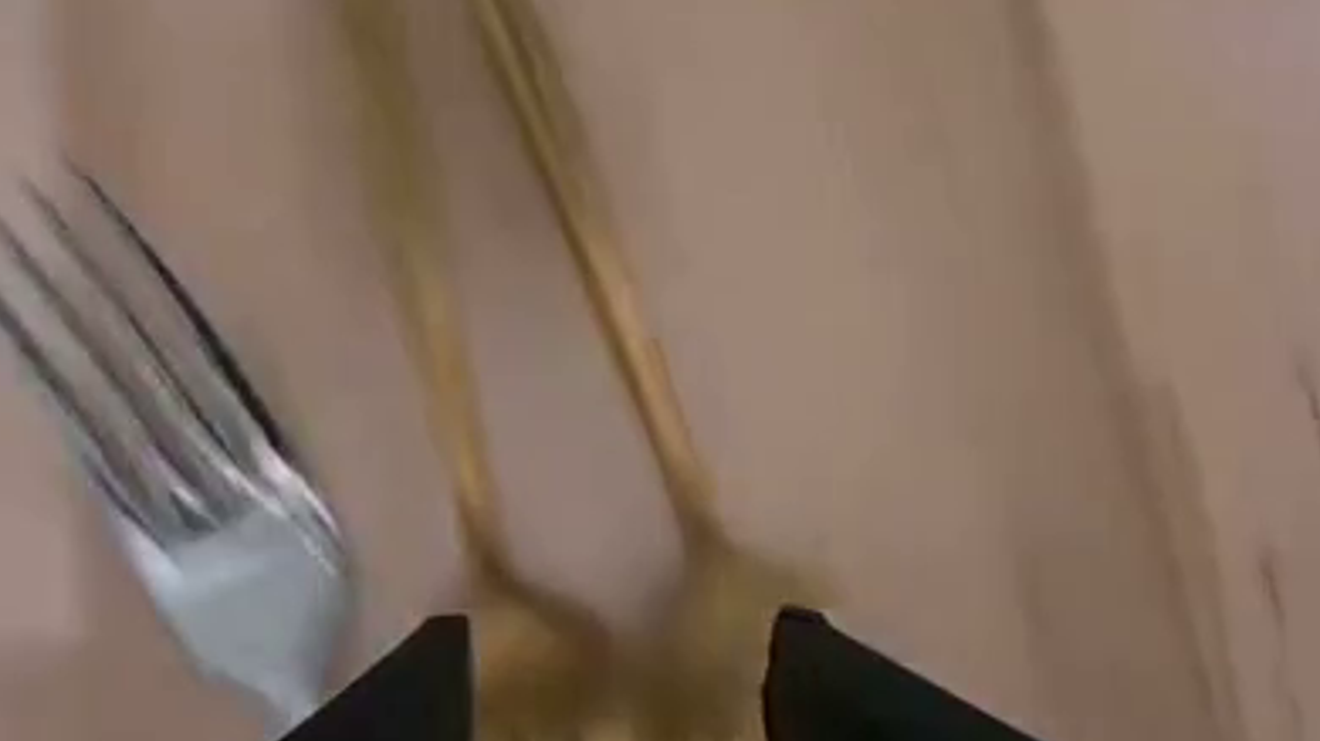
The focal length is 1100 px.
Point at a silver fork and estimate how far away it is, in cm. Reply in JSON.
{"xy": [184, 478], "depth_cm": 14.5}
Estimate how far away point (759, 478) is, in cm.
14.0
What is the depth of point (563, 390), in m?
0.14
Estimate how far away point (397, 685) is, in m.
0.09
